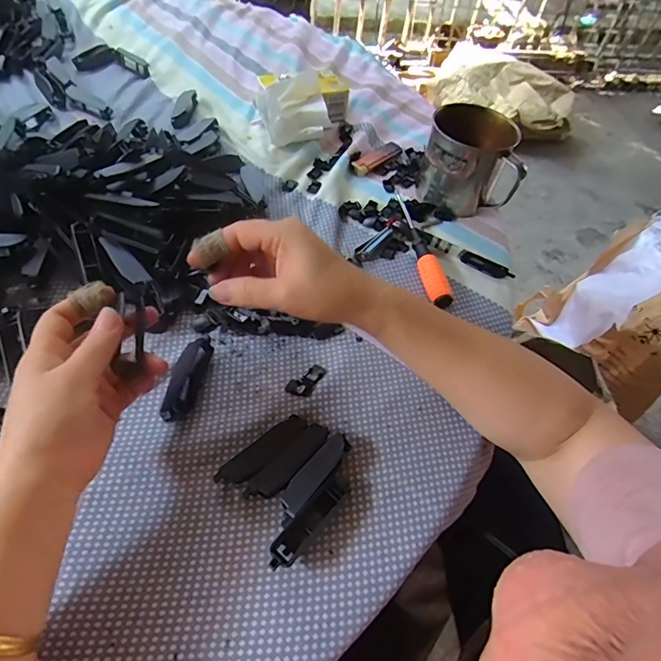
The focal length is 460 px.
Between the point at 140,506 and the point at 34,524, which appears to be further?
the point at 140,506

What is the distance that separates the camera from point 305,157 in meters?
0.560

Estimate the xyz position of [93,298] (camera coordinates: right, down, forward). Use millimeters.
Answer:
(-158, -21, 304)

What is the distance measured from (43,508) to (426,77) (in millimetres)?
2768

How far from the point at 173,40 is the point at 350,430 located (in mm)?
692

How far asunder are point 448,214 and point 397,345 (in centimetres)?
25.4

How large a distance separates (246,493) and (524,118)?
91.55 inches

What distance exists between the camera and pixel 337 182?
53.0 centimetres

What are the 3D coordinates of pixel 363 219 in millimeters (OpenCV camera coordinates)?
(37, -124, 510)

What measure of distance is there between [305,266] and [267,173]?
292mm

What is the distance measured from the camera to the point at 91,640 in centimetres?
26.4

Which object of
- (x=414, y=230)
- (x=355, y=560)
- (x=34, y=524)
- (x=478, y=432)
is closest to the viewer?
(x=34, y=524)

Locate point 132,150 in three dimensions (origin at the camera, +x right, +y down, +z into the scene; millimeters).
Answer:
(-189, -172, 435)

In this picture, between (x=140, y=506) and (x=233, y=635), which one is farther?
(x=140, y=506)

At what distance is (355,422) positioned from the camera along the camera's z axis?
14.30 inches

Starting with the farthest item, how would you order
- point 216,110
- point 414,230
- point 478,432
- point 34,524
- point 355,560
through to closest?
point 216,110
point 414,230
point 478,432
point 355,560
point 34,524

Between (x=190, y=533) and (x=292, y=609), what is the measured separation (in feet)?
0.270

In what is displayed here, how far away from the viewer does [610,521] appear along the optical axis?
0.964ft

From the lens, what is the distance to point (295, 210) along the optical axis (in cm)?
50.6

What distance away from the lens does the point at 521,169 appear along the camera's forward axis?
1.514ft

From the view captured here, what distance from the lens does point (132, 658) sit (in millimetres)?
262

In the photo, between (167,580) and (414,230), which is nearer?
(167,580)

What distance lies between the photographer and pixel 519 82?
2.260 m
